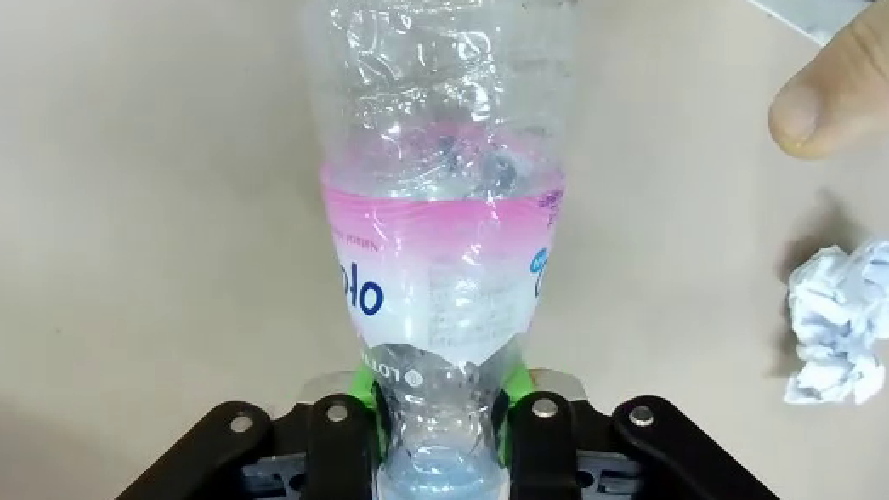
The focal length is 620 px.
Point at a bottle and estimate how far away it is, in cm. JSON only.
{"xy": [442, 26], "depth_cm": 9.8}
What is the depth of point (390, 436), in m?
0.123
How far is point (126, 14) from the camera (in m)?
0.143
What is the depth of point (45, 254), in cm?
16.0
